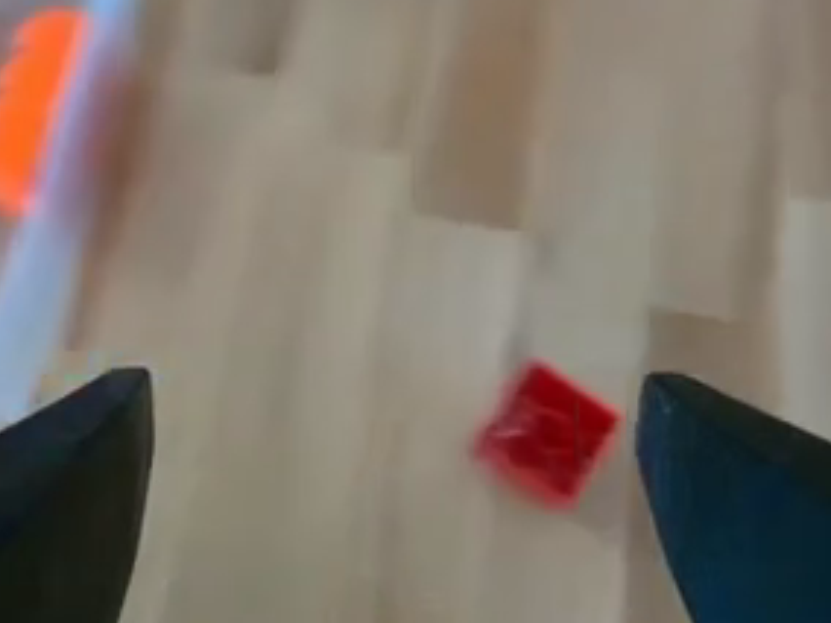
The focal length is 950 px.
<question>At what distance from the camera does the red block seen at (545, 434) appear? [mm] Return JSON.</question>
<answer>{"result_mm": 283}</answer>
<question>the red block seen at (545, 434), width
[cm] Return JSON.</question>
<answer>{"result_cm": 3.1}</answer>
